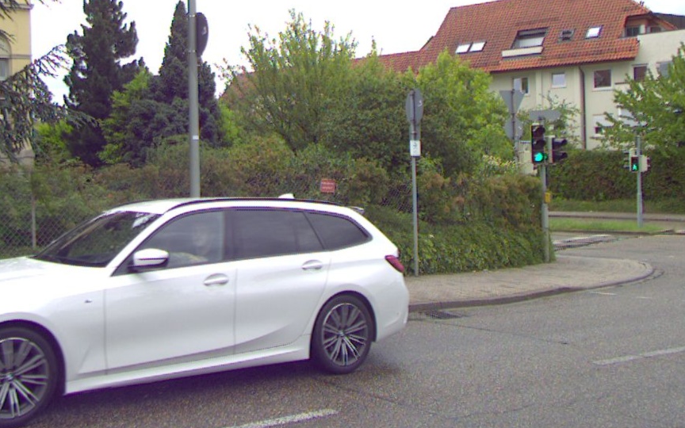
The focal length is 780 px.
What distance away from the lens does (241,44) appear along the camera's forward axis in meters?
19.1

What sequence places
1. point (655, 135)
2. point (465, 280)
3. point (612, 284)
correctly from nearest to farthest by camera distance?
1. point (465, 280)
2. point (612, 284)
3. point (655, 135)

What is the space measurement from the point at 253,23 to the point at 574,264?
30.6ft

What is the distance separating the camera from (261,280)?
20.2ft

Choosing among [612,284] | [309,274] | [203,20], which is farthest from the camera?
[612,284]

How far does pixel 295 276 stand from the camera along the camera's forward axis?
6.37m

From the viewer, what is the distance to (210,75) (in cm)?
2229

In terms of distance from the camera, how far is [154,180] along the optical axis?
10.5 meters

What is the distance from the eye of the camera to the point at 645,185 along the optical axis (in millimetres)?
43619

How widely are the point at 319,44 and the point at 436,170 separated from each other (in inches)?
287

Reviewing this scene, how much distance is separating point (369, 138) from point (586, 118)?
3990 cm

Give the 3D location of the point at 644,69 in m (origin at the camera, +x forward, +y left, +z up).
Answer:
(46.25, -16.26, 7.73)

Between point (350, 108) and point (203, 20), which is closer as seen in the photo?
point (203, 20)

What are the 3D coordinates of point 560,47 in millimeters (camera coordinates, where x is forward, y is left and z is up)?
(52745, -13592, 10334)

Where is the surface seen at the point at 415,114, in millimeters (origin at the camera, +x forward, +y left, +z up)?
(16241, -1425, 1947)

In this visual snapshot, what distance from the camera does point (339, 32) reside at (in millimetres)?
20805

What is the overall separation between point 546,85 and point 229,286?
50.1 meters

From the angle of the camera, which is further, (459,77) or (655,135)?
(459,77)

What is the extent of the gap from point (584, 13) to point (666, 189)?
637 inches

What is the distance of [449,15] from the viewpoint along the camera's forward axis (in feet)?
201

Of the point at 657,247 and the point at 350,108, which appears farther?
the point at 657,247

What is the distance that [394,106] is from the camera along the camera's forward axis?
1626 cm

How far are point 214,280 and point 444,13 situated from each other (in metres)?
58.5
